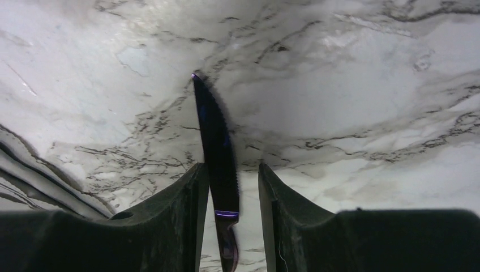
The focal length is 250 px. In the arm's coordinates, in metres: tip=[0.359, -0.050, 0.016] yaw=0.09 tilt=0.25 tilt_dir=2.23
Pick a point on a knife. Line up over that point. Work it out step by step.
Knife: pixel (219, 157)
Spot straight below the gripper: (232, 168)
Error right in the picture ~ -0.007 m
Error up in the picture ~ 0.009 m
Picture right, in the arm's axes = (cos(yaw), sin(yaw)) = (cos(0.09), sin(0.09)) = (0.996, 0.090)
Picture up, in the arm's axes = (-sin(yaw), cos(yaw)) = (-0.090, 0.996)
Move = error right * picture right + error up * picture up = -0.007 * (0.996, 0.090) + 0.009 * (-0.090, 0.996) = (-0.008, 0.008) m
Target = tip + move = (0.359, -0.050) + (-0.008, 0.008) = (0.351, -0.042) m
Distance to move = sqrt((-0.008)**2 + 0.008**2) = 0.011 m
Lined up already (within 0.02 m)? 0.011 < 0.02, so yes
